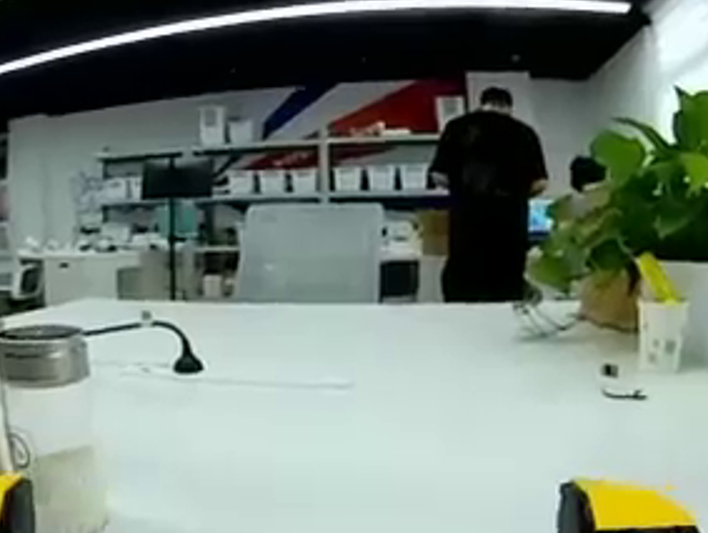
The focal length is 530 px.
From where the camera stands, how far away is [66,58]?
4169 millimetres

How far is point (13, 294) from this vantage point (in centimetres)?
316.5

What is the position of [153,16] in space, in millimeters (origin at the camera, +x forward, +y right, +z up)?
(3570, -1522, 1952)

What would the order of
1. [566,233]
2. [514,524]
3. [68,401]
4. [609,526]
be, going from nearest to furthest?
1. [609,526]
2. [68,401]
3. [514,524]
4. [566,233]

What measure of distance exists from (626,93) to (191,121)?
14.131 feet

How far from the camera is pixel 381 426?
1.512ft

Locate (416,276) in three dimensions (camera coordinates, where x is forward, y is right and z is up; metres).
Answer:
(3.241, 0.385, -0.062)

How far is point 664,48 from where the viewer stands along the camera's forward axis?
129.93 inches

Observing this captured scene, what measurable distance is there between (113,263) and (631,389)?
11.950ft

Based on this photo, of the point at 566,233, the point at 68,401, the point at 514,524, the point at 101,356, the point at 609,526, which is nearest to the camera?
the point at 609,526

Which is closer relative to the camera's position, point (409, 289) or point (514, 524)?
point (514, 524)

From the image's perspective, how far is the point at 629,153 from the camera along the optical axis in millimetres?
667

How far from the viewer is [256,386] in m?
0.58

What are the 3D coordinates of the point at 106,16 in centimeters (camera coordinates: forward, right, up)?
(342.1, -187.2, 193.6)

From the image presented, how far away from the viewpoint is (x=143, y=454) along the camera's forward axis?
1.253 ft

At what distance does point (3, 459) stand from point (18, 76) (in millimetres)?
5413

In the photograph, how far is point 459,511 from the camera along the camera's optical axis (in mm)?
305

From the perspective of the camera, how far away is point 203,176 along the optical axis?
402.6 cm

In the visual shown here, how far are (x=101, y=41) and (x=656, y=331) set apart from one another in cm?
431.7

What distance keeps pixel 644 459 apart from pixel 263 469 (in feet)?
0.97

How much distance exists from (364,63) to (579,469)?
5351 mm

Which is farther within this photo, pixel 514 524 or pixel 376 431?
pixel 376 431

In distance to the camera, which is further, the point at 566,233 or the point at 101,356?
the point at 566,233
